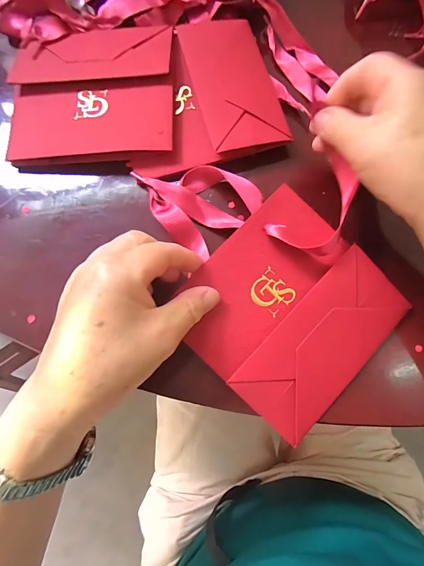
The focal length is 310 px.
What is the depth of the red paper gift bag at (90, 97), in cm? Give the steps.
Edge pixels: (13, 98), (173, 98)
Actual span ≈ 14.0 cm
Span in the image = 173 - 13 = 160 px
Distance = focal length × actual span / span in the image = 310 × 14.0 / 160 = 27.1 cm
